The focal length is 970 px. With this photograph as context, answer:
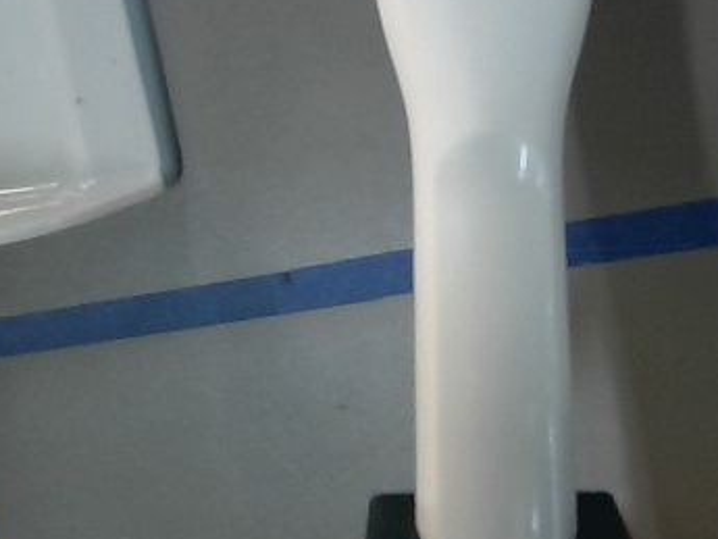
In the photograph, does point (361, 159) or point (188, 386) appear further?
point (188, 386)

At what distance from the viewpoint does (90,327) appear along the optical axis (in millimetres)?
239

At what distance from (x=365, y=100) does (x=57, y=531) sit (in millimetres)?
135

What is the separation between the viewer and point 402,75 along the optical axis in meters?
0.141

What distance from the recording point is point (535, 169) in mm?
132

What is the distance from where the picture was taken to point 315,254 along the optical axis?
0.219m

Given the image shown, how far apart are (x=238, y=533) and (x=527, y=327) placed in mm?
132

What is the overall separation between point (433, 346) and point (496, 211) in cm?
2.1

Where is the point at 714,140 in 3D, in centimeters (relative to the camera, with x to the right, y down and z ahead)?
(7.2, -2.6, 19.1)

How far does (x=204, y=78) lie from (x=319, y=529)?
0.108 m

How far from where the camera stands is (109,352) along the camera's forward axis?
239 mm

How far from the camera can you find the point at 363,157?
212 mm

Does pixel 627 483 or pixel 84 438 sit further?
pixel 84 438

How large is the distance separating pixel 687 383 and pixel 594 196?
44 mm

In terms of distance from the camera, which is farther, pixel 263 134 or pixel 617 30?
pixel 263 134

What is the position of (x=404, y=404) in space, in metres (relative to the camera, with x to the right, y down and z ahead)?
(0.010, 0.030, 0.220)

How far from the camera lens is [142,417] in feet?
0.786

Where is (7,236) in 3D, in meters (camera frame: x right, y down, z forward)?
(-0.075, -0.007, 0.212)

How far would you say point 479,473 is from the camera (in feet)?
0.431

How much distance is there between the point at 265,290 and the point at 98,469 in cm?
6.5

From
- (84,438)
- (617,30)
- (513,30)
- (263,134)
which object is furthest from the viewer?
(84,438)

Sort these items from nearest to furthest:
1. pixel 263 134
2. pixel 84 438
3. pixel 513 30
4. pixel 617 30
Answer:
pixel 513 30
pixel 617 30
pixel 263 134
pixel 84 438

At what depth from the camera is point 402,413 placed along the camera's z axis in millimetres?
221
